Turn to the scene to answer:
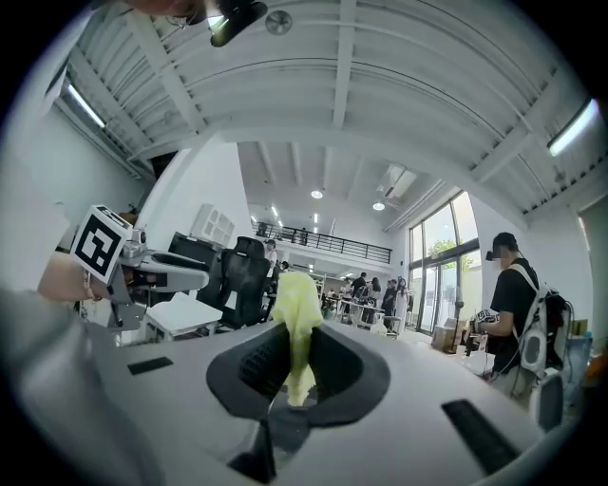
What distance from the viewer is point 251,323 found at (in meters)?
1.180

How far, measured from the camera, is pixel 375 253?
6.627 m

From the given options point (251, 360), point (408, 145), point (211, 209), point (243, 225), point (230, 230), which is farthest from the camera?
point (243, 225)

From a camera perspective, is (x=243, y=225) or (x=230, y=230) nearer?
(x=230, y=230)

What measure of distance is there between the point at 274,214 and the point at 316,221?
219.2 cm

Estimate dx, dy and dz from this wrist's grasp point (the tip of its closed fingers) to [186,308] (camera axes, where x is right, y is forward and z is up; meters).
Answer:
(-0.790, 0.660, -0.360)

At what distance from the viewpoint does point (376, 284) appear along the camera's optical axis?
3.882 meters

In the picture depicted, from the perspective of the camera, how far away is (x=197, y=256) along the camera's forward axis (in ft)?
4.152

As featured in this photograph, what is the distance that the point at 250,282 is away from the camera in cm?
123.9

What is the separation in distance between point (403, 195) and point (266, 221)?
21.607 feet

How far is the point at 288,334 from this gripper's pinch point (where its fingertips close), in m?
0.017

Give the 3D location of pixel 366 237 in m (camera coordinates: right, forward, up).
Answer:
(3.079, 6.765, 0.512)

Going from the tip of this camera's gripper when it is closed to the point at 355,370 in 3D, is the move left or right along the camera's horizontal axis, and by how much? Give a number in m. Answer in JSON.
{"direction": "right", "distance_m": 0.033}

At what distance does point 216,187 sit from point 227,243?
4.500ft

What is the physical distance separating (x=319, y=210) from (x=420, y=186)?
456.4 centimetres

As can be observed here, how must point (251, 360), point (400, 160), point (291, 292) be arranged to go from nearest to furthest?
point (251, 360)
point (291, 292)
point (400, 160)

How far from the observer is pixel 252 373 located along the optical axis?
6.1 centimetres

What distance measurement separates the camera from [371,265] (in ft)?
20.984

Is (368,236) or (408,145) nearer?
(408,145)

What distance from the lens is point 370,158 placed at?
14.678ft

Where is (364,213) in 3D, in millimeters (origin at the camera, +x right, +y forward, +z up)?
(3093, 6934, 1803)

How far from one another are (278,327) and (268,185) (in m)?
8.080

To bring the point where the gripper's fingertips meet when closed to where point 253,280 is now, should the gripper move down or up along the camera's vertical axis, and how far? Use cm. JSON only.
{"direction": "down", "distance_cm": 24.1}

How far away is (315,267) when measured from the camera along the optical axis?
23.417 ft

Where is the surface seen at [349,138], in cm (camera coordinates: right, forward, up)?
(46.8, 123.9, 114.7)

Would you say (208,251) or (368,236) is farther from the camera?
(368,236)

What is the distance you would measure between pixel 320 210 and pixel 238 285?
6.387m
